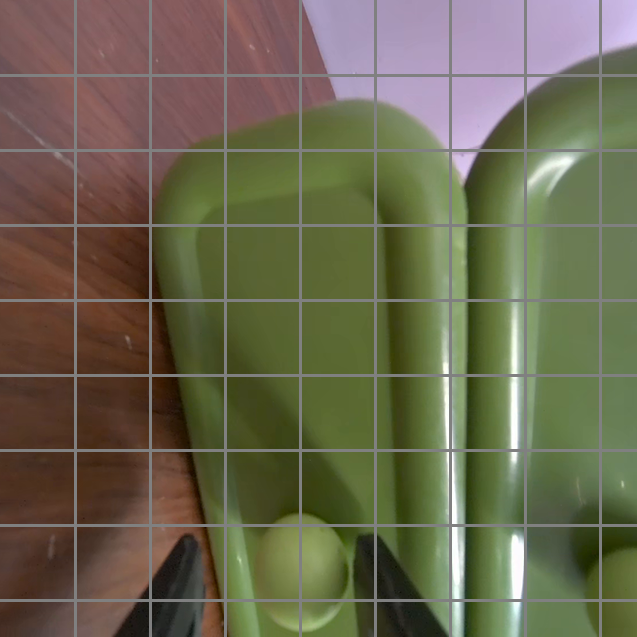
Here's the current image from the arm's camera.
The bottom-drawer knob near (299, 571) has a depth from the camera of 9.1 centimeters.
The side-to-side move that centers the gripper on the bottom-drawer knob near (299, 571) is 0.6 centimeters to the right.
